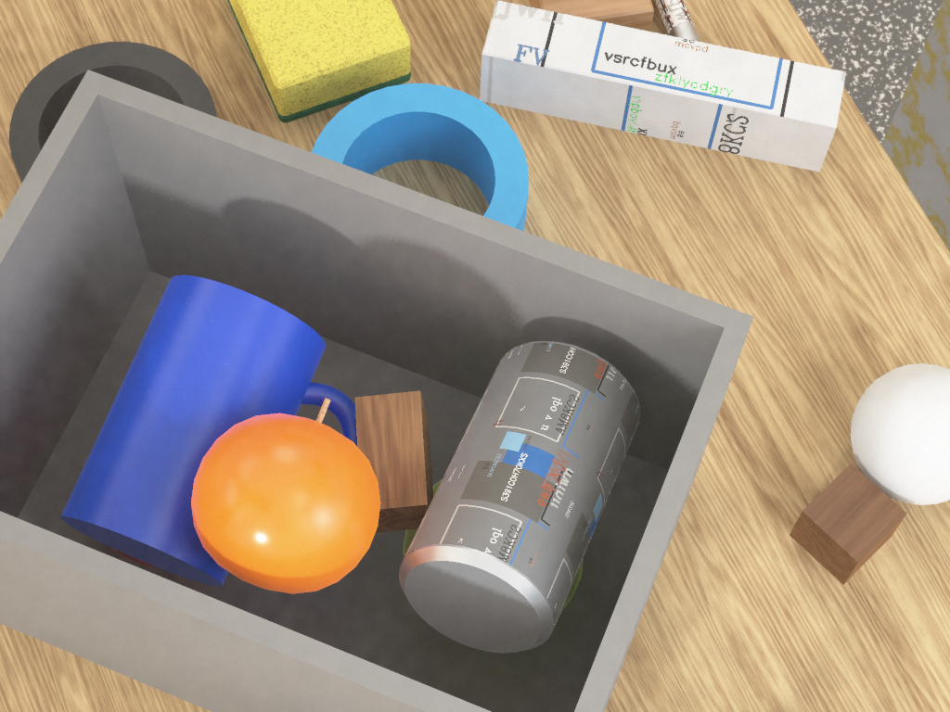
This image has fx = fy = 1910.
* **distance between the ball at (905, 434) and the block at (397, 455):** 0.242 metres
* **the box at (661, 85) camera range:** 0.962 metres
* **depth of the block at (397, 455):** 0.791 metres
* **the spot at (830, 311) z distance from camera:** 0.964 metres
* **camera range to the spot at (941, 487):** 0.878 metres
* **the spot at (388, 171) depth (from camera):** 0.991 metres
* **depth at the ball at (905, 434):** 0.872 metres
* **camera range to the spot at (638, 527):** 0.911 metres
